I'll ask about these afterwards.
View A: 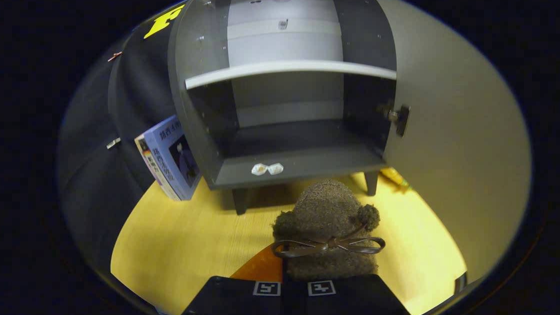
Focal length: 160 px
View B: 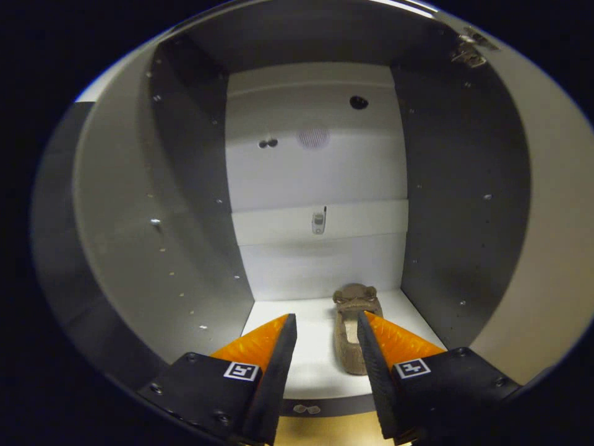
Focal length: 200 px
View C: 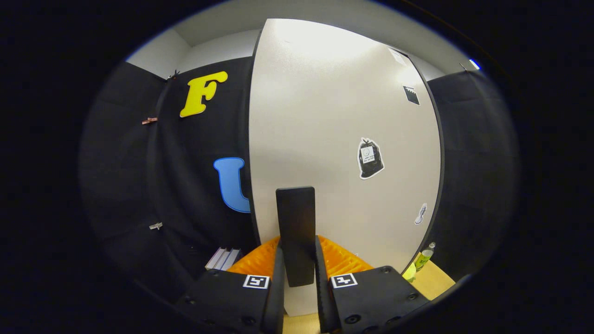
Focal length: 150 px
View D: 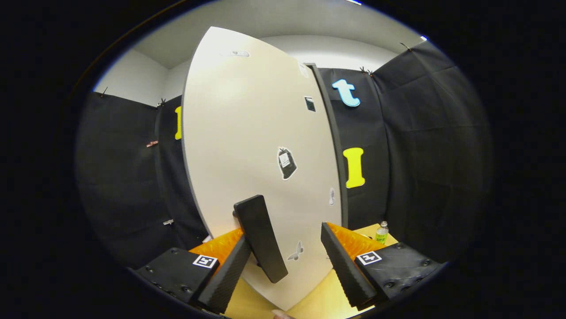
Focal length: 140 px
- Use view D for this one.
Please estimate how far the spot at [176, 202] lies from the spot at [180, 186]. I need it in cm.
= 16.0
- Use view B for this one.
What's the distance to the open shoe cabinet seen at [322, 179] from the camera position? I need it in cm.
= 36.1
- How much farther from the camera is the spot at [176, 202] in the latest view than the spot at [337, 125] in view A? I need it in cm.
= 33.0
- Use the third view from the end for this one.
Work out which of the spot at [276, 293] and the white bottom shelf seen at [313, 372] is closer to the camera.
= white bottom shelf seen at [313, 372]
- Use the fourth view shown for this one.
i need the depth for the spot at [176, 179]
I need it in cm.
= 79.0
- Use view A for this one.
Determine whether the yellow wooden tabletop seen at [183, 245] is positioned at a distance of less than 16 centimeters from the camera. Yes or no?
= No
